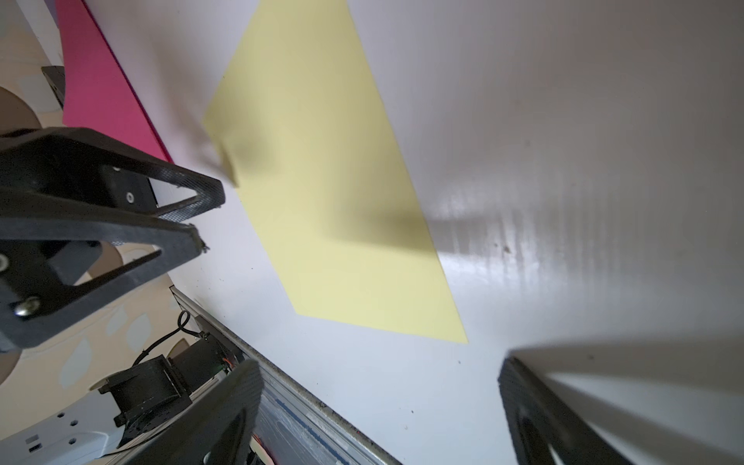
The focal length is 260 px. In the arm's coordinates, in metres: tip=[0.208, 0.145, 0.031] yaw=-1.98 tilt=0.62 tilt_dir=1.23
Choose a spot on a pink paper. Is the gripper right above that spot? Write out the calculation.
Pink paper: at (102, 104)
Where the gripper would land: (415, 325)
Offset right in the image ≈ -0.329 m
Offset up in the image ≈ 0.068 m
Image right, in the arm's axes = (cos(yaw), sin(yaw)) = (cos(-1.98), sin(-1.98)) = (-0.398, -0.917)
Image up, in the arm's axes = (-sin(yaw), cos(yaw)) = (0.917, -0.398)
Move = offset right * image right + offset up * image up = -0.329 * (-0.398, -0.917) + 0.068 * (0.917, -0.398) = (0.193, 0.275) m
New position = tip + move = (0.208, 0.145) + (0.193, 0.275) = (0.401, 0.420) m
Length of the move = sqrt(0.193^2 + 0.275^2) = 0.336 m
Lined up (within 0.02 m)? 0.336 >= 0.02, so no
